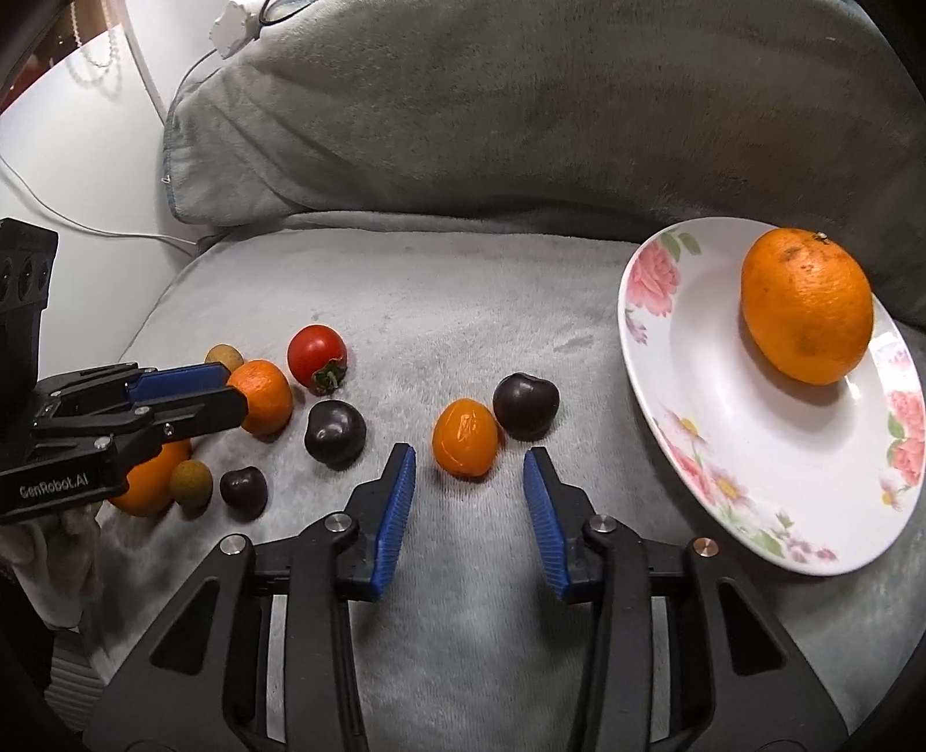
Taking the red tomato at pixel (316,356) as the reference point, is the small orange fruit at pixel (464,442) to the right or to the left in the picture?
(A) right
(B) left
(A)

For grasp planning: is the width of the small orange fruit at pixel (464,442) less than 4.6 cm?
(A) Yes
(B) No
(A)

